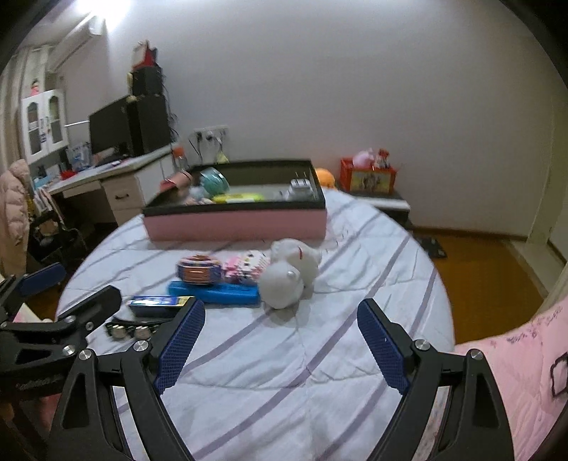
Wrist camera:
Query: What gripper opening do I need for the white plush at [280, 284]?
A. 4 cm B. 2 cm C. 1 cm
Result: A
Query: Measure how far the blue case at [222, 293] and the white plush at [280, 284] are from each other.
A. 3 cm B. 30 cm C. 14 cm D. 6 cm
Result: D
